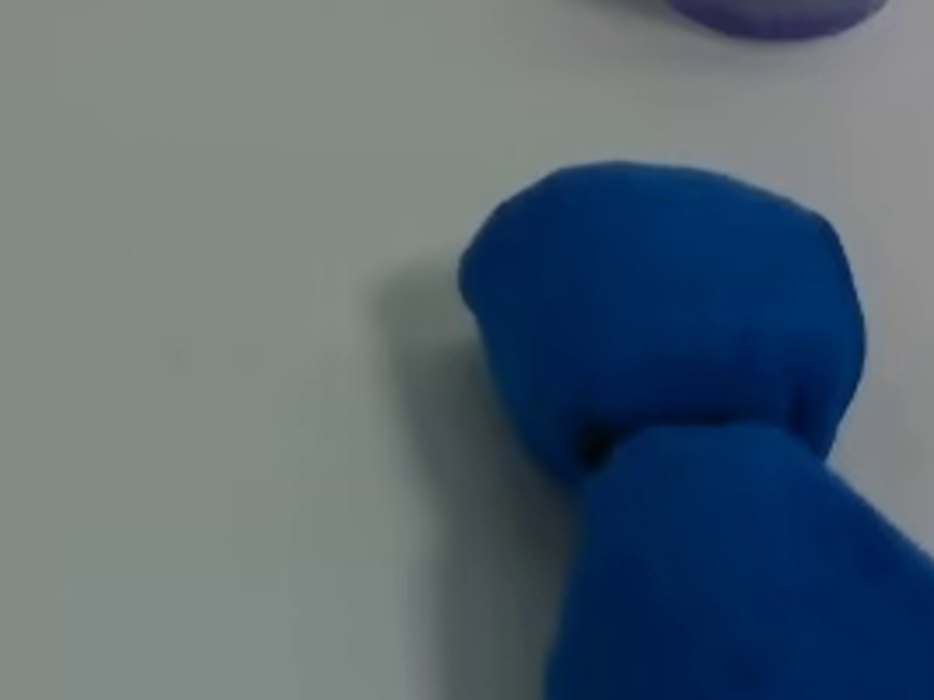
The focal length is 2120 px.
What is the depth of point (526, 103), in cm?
54.2
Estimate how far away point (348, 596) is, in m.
0.439
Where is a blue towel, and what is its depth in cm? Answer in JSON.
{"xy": [774, 670], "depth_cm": 36.4}
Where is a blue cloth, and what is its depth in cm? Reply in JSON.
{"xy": [641, 295], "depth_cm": 41.6}
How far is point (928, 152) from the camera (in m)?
0.526
